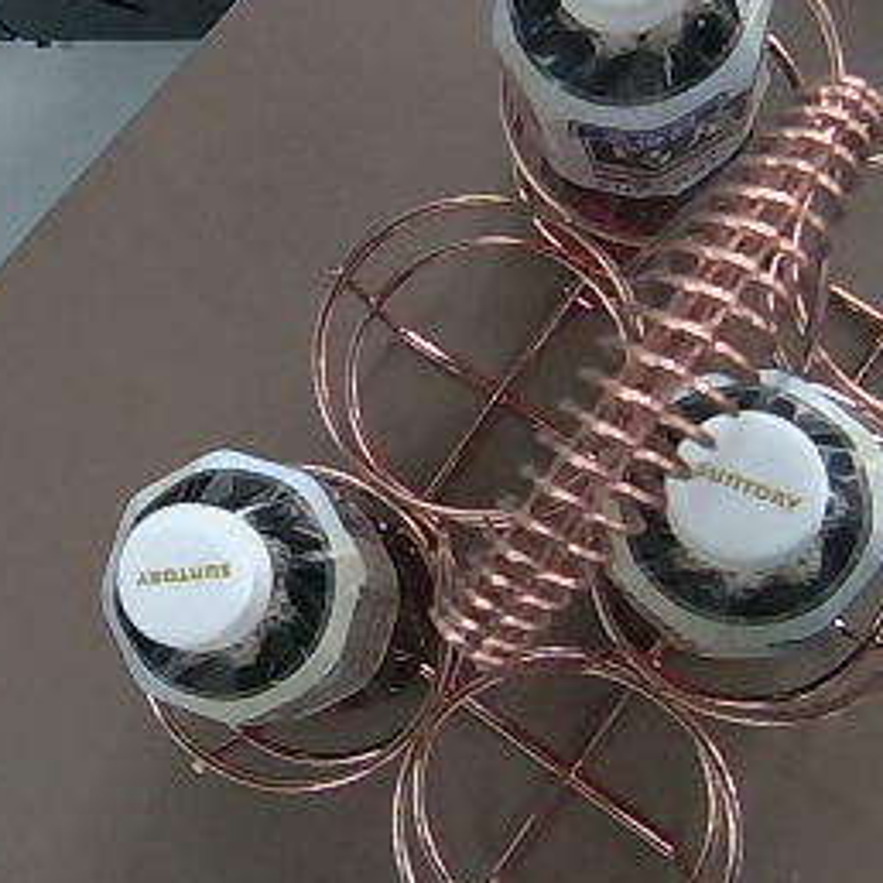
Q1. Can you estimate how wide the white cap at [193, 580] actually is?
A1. 0.032m

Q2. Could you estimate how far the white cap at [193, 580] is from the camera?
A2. 0.323m

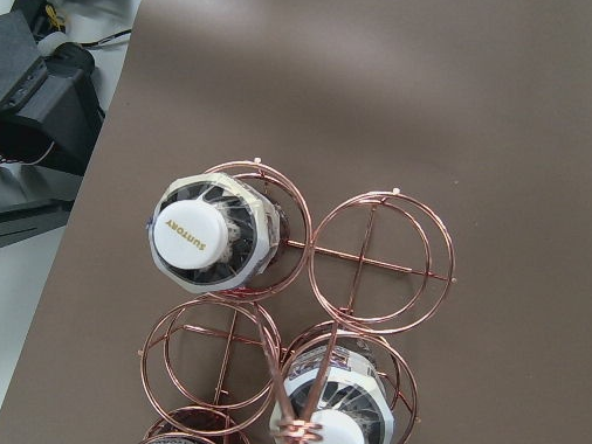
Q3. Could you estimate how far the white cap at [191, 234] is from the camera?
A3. 0.233m

